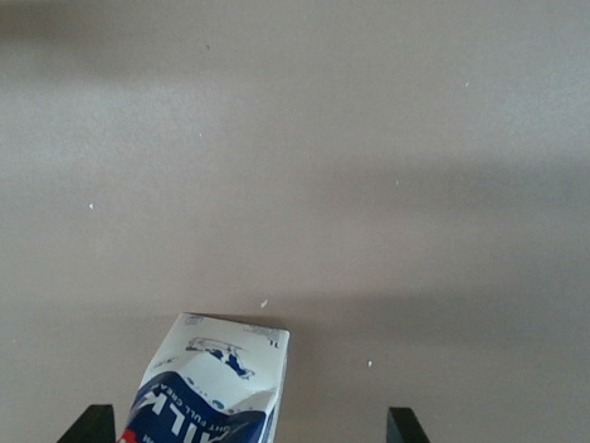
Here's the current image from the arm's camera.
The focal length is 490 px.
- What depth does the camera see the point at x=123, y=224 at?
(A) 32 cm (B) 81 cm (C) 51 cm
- (A)
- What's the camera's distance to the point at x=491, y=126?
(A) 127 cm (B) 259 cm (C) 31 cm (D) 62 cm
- (C)
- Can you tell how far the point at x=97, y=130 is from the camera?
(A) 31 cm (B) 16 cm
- (A)
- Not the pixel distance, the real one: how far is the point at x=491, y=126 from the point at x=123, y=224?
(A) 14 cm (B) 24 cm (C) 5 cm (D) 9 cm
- (B)
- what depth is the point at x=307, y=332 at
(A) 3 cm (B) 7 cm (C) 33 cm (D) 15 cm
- (C)
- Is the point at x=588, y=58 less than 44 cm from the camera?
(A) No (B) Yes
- (B)
